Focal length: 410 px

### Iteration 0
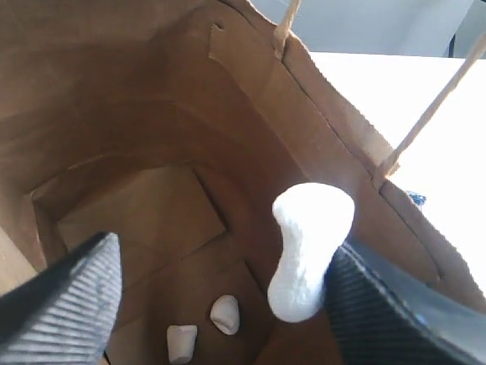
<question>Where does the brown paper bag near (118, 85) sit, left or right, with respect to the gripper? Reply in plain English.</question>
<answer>My answer: left.</answer>
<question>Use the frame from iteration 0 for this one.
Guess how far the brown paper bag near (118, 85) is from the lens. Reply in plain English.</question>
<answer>Looks like 0.272 m.</answer>

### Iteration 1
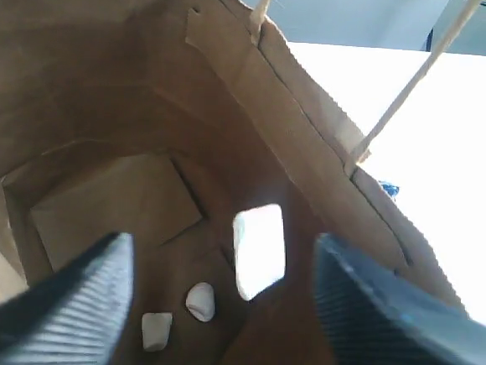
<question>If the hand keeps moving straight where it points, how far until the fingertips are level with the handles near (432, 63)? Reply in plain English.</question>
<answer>The handles near (432, 63): 0.019 m.</answer>
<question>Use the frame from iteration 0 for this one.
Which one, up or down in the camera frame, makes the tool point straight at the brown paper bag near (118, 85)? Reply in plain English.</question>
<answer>Move up in the image.</answer>
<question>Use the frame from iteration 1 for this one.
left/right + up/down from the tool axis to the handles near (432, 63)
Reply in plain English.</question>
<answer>Move 0.059 m right and 0.060 m up.</answer>
